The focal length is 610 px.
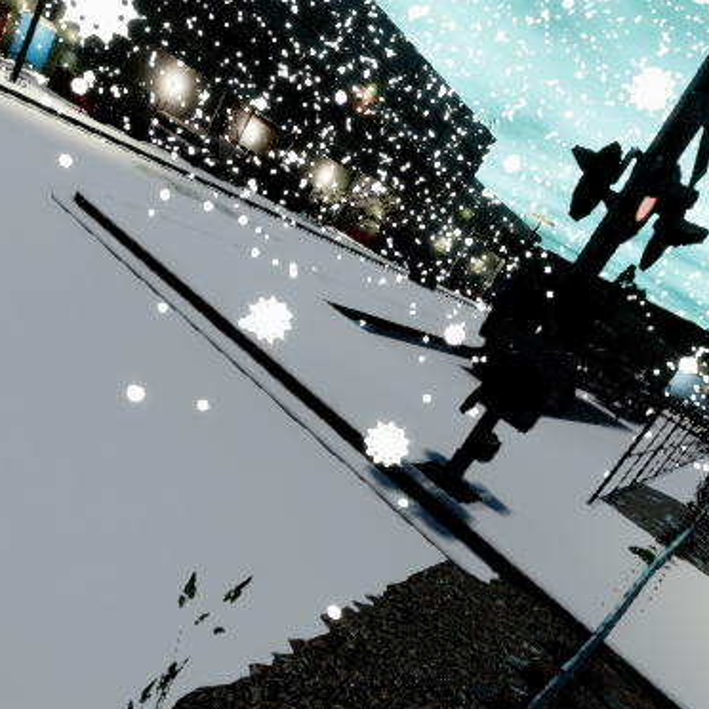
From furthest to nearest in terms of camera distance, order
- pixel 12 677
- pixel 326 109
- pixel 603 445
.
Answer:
pixel 326 109 > pixel 603 445 > pixel 12 677

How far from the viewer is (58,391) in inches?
185

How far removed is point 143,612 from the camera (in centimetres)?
319

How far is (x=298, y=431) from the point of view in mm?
6762

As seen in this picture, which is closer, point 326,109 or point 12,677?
point 12,677

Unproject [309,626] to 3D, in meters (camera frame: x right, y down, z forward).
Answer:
(-0.30, 1.74, 3.86)

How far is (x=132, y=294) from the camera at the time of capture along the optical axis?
7998 millimetres

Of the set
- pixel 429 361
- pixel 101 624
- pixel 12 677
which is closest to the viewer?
pixel 12 677

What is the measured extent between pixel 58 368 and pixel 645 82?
484cm

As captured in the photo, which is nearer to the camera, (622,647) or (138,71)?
(622,647)

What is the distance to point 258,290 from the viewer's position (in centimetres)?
1126

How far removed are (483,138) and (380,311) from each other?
5102cm

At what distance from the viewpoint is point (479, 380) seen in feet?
63.0

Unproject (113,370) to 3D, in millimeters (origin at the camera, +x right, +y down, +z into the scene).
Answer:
(-2302, 158, 5608)

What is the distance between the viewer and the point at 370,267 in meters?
35.0

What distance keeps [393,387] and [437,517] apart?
372cm

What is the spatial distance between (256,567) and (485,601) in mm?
2268

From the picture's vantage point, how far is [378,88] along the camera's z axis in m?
48.6

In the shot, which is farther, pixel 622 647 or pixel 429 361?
pixel 429 361

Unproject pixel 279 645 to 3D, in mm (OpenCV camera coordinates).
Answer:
(-454, 1725, 3553)

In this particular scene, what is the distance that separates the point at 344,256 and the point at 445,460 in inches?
1007

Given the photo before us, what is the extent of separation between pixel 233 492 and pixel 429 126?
56.0 meters

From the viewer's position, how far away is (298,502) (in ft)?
17.3
